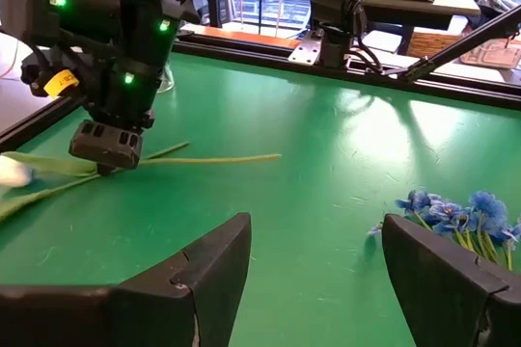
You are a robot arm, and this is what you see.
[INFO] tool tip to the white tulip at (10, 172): 38.0 cm
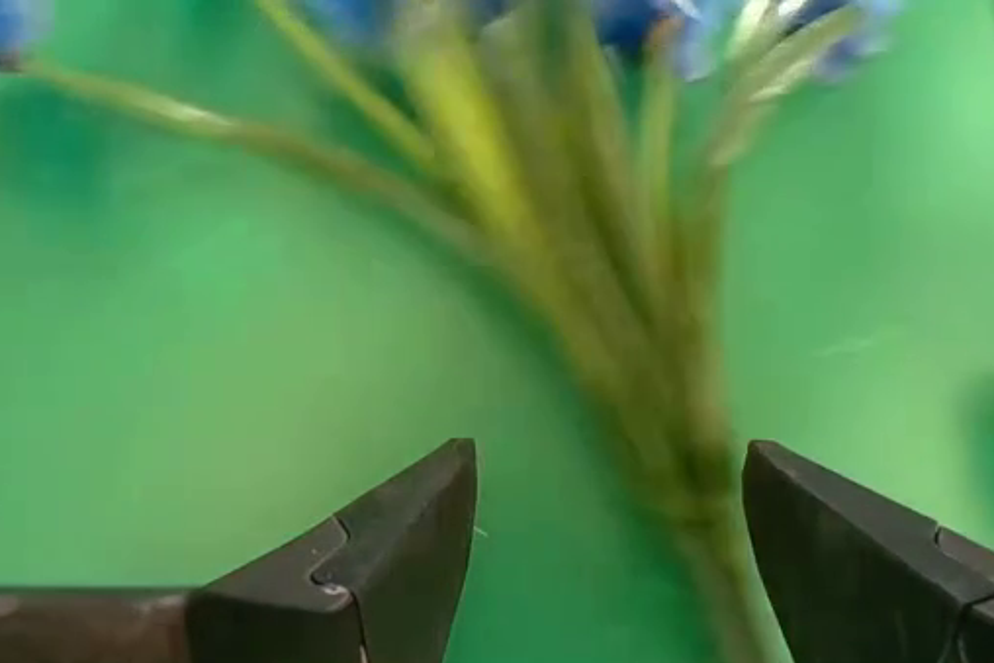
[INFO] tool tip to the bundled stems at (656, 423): 1.8 cm
